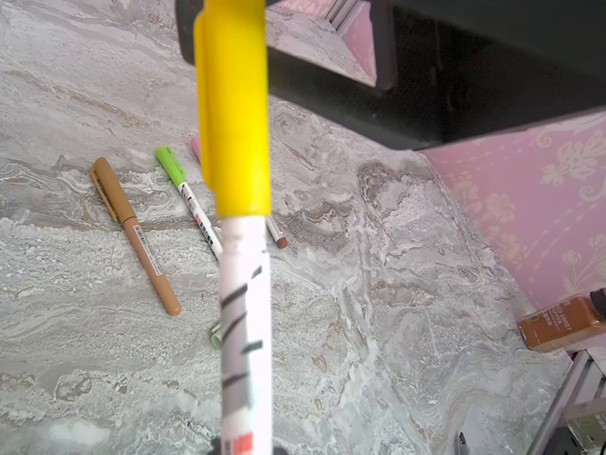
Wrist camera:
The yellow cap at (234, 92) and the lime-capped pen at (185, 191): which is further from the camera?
The lime-capped pen

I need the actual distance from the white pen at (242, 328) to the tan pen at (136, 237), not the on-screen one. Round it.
About 10 inches

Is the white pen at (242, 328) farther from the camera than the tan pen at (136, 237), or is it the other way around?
The tan pen

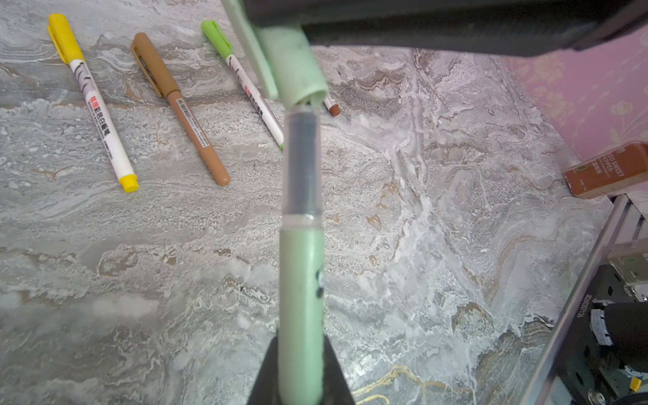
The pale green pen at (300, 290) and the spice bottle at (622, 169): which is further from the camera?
The spice bottle

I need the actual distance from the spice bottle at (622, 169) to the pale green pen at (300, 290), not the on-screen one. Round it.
About 21 inches

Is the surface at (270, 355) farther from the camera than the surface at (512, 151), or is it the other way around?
The surface at (512, 151)

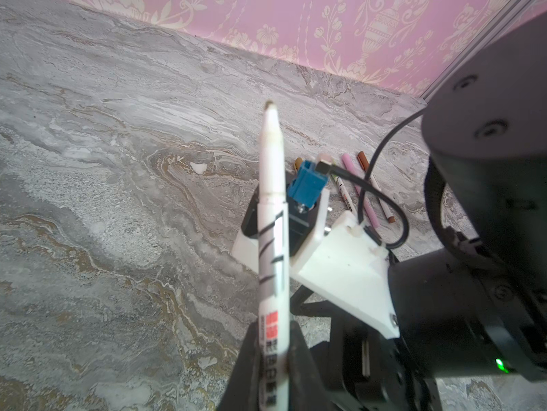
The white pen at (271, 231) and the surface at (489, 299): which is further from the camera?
The surface at (489, 299)

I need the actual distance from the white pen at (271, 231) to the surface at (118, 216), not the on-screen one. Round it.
About 9 inches

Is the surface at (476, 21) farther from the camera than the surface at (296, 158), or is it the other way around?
The surface at (476, 21)

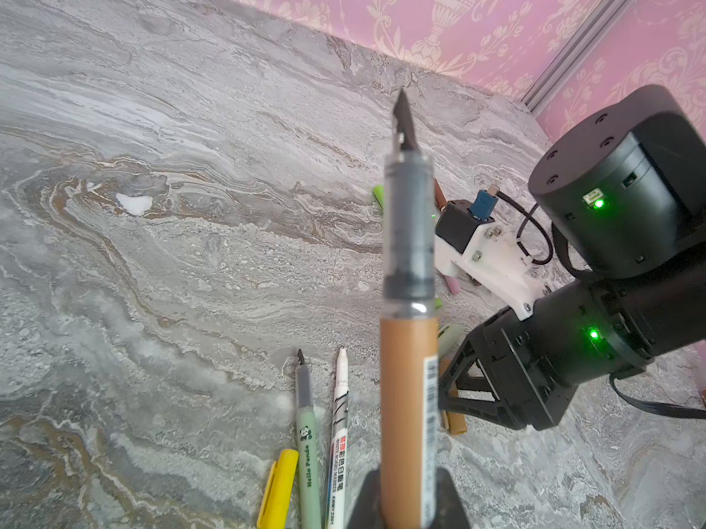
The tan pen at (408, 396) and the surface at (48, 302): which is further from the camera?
The surface at (48, 302)

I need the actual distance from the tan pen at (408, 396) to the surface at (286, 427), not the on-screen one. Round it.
About 8 inches

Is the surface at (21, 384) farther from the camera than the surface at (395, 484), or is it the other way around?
The surface at (21, 384)

